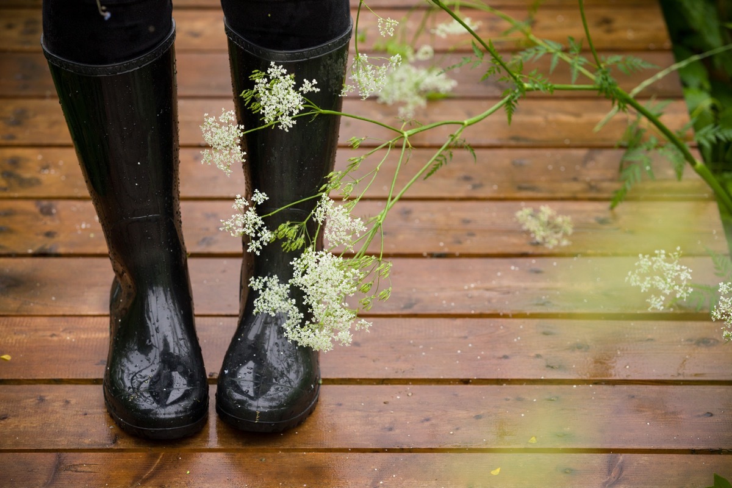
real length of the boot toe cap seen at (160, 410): 10 cm.
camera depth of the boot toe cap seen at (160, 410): 109 cm.
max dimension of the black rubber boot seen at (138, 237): 38 cm.
